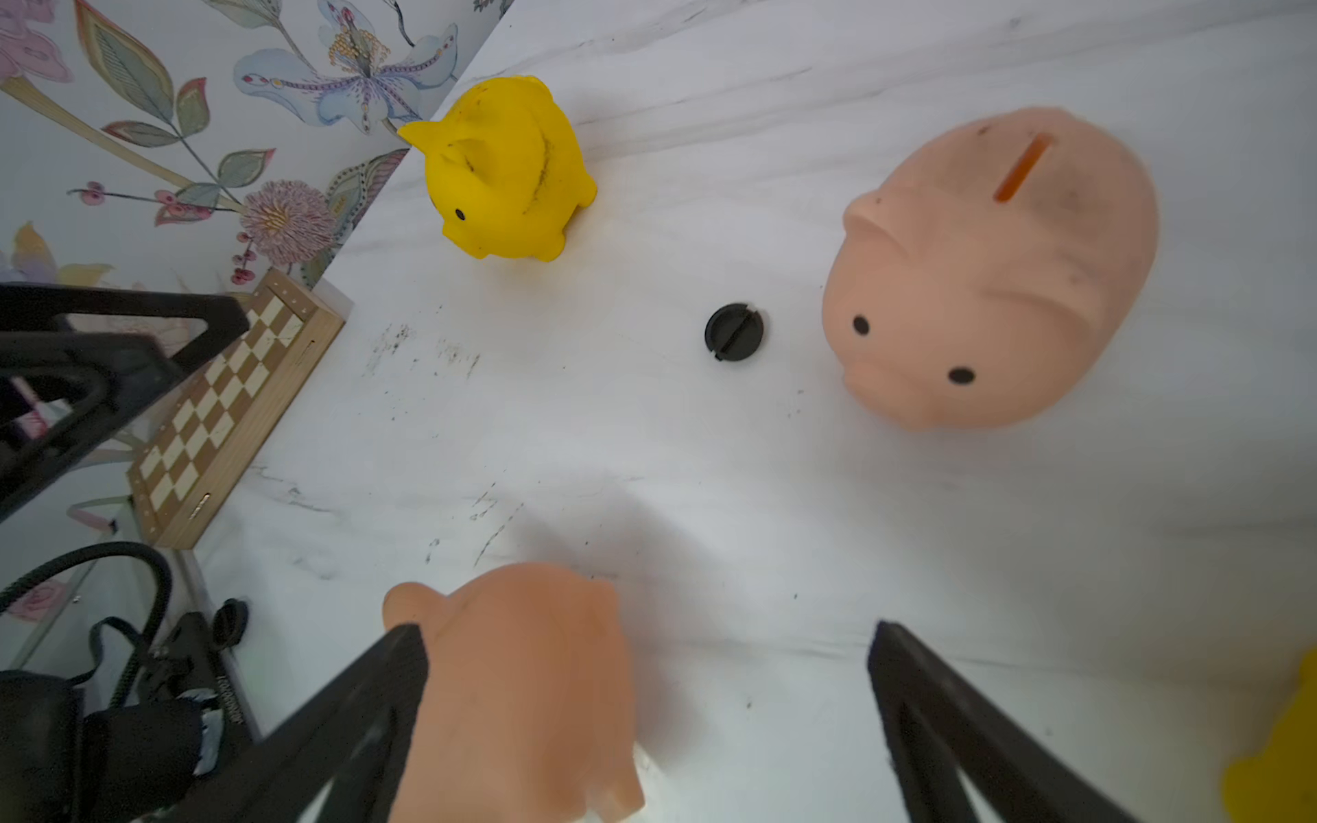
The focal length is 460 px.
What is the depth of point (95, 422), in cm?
12.6
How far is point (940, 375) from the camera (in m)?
0.162
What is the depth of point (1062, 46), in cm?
26.4
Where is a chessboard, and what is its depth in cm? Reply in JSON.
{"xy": [185, 472], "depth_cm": 41.6}
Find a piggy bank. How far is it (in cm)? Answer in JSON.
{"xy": [985, 281], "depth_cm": 14.6}
